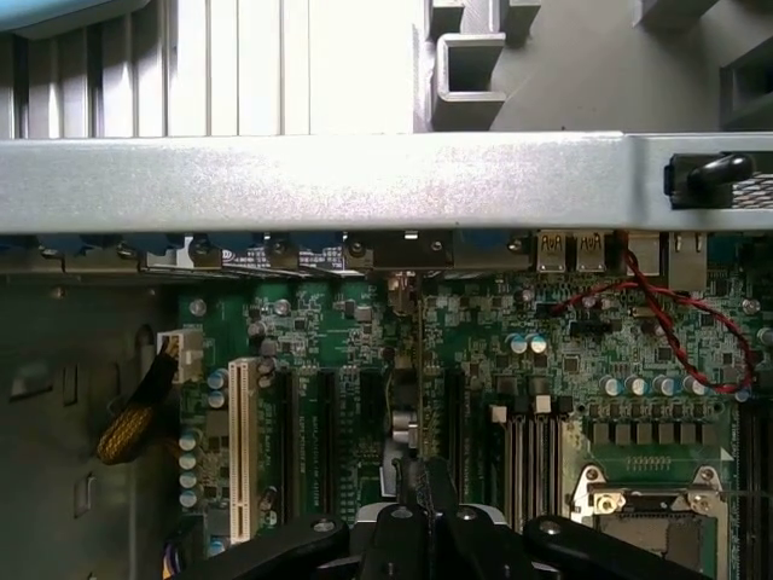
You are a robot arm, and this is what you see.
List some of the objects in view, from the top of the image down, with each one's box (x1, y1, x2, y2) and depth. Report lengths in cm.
1. silver metal bar: [0, 132, 773, 233], 8.1 cm
2. green circuit board: [179, 262, 771, 533], 23.4 cm
3. cylindrical capacitor: [757, 327, 773, 347], 22.9 cm
4. cylindrical capacitor: [527, 334, 547, 354], 22.4 cm
5. cylindrical capacitor: [506, 334, 528, 355], 22.4 cm
6. white expansion slot: [228, 358, 260, 544], 22.3 cm
7. cylindrical capacitor: [207, 369, 228, 390], 22.8 cm
8. black memory slot: [444, 369, 466, 501], 22.5 cm
9. black memory slot: [316, 370, 339, 514], 22.6 cm
10. black memory slot: [274, 370, 298, 523], 22.7 cm
11. cylindrical capacitor: [599, 375, 622, 396], 22.4 cm
12. cylindrical capacitor: [626, 376, 647, 396], 22.4 cm
13. cylindrical capacitor: [652, 376, 676, 396], 22.3 cm
14. cylindrical capacitor: [682, 376, 708, 396], 22.7 cm
15. cylindrical capacitor: [208, 389, 227, 408], 22.9 cm
16. cylindrical capacitor: [179, 428, 203, 452], 22.8 cm
17. cylindrical capacitor: [179, 448, 202, 470], 22.7 cm
18. cylindrical capacitor: [179, 471, 198, 489], 22.7 cm
19. cylindrical capacitor: [179, 486, 202, 509], 22.7 cm

